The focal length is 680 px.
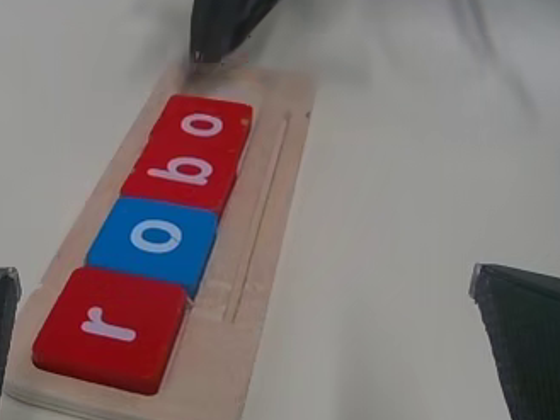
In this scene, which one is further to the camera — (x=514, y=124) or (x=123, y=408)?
(x=514, y=124)

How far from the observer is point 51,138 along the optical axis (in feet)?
0.77

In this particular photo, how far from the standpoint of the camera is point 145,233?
0.613 feet

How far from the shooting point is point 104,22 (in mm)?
307

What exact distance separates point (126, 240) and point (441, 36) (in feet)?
0.69

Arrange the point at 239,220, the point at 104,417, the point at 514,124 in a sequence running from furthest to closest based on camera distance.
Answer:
1. the point at 514,124
2. the point at 239,220
3. the point at 104,417

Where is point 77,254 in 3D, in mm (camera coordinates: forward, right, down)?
(187, -58, 13)

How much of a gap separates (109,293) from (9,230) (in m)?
0.05

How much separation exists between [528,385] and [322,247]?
11.7 cm

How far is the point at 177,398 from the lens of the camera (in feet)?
0.50

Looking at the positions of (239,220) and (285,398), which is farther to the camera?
(239,220)

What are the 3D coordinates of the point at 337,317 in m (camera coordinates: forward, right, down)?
(0.185, 0.015, 0.029)

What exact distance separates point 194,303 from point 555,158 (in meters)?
0.15

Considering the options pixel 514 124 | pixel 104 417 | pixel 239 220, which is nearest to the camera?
pixel 104 417

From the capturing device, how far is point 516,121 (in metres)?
0.28

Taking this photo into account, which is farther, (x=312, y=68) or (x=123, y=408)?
(x=312, y=68)

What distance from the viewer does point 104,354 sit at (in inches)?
6.03

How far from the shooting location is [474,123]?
0.27m

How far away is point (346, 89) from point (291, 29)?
5.7 cm

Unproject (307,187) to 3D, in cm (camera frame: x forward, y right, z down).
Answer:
(22.9, 0.9, -0.7)

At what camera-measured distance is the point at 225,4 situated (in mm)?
245

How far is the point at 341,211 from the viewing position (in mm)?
221

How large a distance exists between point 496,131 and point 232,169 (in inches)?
4.41
